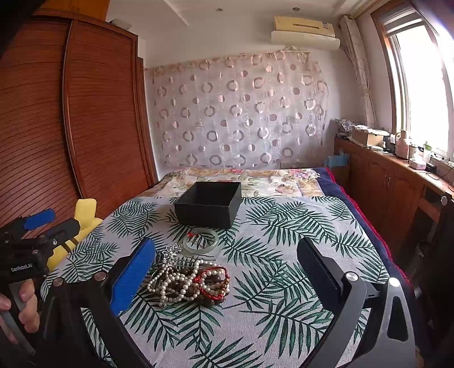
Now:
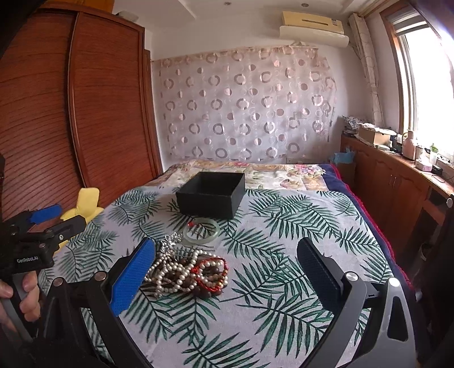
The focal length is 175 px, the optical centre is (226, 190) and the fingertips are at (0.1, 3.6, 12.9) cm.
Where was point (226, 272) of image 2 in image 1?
[228, 280]
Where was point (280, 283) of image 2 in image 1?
[280, 288]
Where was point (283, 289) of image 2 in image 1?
[283, 294]
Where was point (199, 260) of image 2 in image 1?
[200, 269]
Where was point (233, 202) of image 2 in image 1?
[231, 212]
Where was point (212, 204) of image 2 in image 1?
[210, 214]
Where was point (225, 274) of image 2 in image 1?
[226, 282]
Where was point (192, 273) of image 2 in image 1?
[194, 282]
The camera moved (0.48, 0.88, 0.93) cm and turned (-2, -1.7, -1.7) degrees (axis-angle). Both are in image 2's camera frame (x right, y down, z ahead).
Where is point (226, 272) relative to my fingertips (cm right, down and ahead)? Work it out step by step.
In image 1: (228, 280)
Lens distortion: small
With the camera's turn undone = (228, 280) rotated by (2, 1.7, 1.7) degrees = (231, 273)
Parallax in x = 231 - 226 = 5 px, too small to triangulate
Estimated depth: about 22.2 cm
Right of the camera: about 0.1 cm
Down from the camera: about 11.2 cm
From the fingertips = (right, down, depth) - fingertips = (0.1, 11.2, 22.2) - (0.1, 3.6, 12.9) = (0.0, 7.6, 9.3) cm
Between the fingers? no
